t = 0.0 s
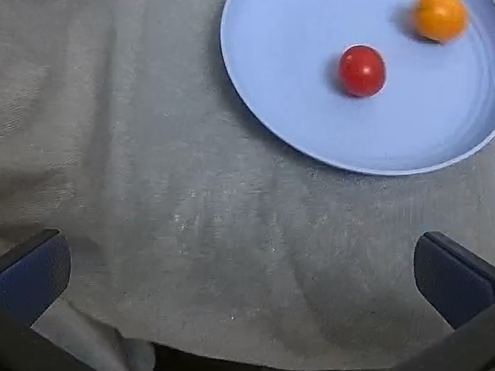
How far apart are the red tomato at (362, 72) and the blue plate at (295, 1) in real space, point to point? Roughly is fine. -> approx. 8 centimeters
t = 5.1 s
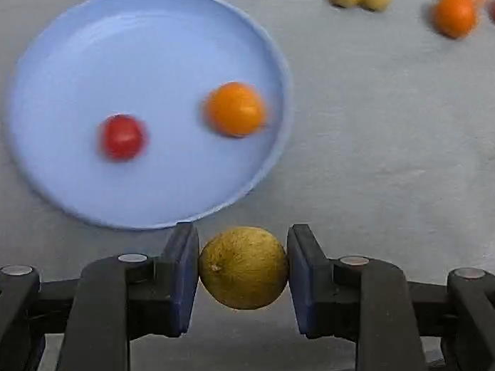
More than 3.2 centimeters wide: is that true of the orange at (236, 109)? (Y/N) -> Y
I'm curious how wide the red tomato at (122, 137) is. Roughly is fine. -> approx. 3 centimeters
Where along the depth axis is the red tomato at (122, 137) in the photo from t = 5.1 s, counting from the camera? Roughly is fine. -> approx. 34 centimeters
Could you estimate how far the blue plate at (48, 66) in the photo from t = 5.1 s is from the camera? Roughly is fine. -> approx. 38 centimeters
